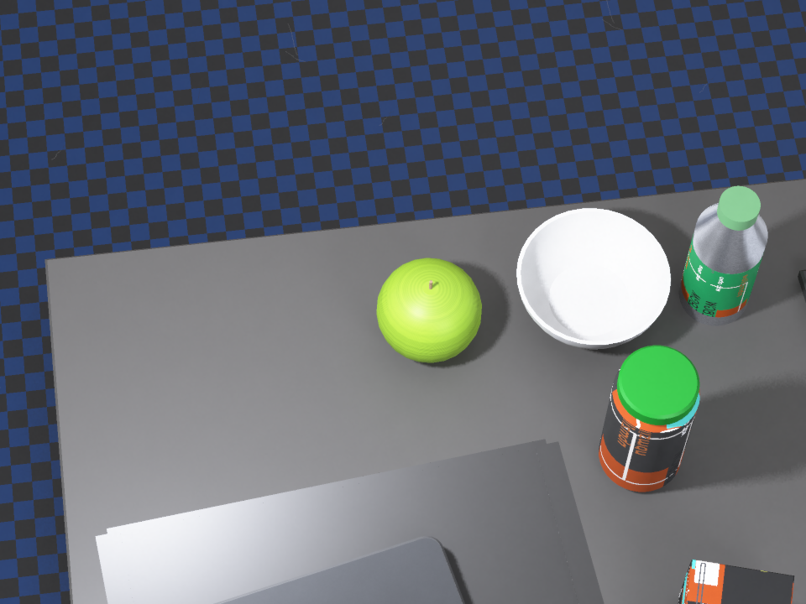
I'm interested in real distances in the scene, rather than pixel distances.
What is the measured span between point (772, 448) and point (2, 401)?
1175mm

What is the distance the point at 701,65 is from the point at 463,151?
1.044 ft

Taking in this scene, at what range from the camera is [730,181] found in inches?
114.99

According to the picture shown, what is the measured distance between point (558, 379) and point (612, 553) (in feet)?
0.478

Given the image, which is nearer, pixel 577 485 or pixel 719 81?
pixel 577 485

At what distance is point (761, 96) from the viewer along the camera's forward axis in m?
2.975

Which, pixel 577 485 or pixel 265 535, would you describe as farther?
pixel 577 485

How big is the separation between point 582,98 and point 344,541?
1.595 m

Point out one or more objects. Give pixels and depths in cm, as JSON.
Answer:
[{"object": "jar", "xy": [649, 418], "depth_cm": 171.8}]

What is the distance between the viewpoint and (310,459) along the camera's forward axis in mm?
1842

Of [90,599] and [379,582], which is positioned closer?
[379,582]

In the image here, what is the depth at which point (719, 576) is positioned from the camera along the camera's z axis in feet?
5.662

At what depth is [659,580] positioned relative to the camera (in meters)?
1.803

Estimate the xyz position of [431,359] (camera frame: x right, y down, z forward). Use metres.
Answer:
(0.021, 0.043, 1.844)

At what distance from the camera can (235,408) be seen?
1.860 m

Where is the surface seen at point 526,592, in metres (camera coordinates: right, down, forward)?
(0.072, 0.170, 1.431)

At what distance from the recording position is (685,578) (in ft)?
5.775

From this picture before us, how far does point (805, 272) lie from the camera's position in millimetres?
1906
